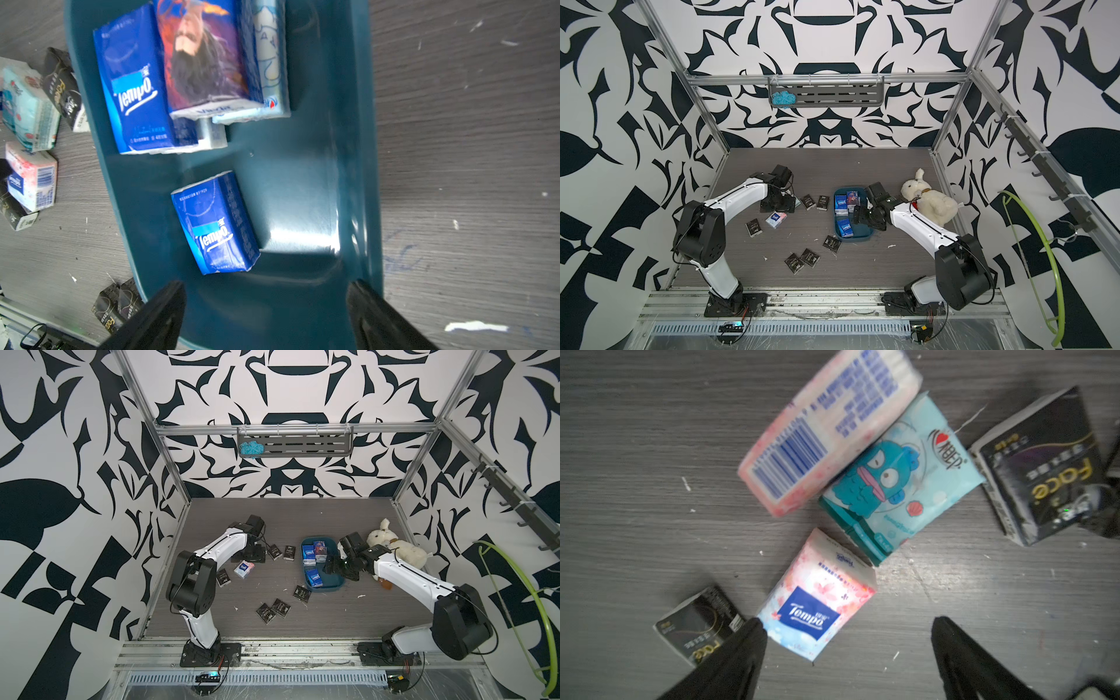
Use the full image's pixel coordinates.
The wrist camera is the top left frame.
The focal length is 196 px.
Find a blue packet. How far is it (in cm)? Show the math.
Location: (216, 224)
Edge pixels: (201, 180), (233, 272)
Size in pixels = √((233 − 201)² + (272 − 180)²) = 97 px
Actual size ≈ 7.2 cm
Distance from the camera = focal length × actual size / size in pixels = 196 × 7.2 / 97 = 14.5 cm
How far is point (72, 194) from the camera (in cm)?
28.2
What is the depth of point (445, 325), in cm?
14.3
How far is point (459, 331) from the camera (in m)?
0.140
